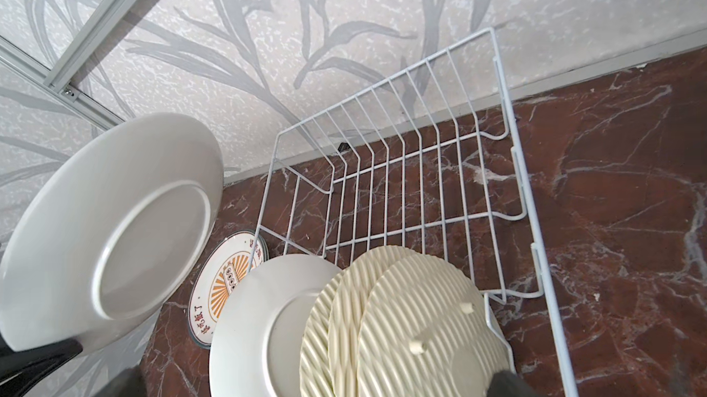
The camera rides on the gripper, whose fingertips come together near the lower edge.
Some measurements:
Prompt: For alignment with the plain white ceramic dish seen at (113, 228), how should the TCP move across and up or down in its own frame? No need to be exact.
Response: left by 13cm, down by 3cm

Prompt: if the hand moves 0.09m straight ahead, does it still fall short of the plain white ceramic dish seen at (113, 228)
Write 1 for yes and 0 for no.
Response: 1

